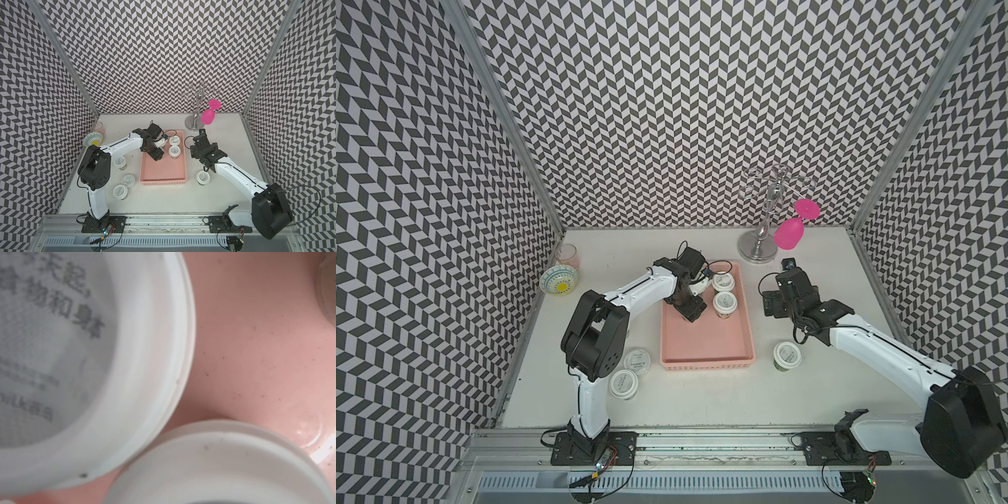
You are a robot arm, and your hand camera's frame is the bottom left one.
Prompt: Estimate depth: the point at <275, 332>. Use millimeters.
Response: 119 millimeters

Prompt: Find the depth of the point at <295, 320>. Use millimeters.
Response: 116 millimeters

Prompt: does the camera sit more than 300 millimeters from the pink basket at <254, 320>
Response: Nope

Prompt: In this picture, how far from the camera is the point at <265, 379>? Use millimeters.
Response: 124 millimeters

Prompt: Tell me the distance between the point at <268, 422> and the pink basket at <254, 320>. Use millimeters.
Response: 48 millimeters

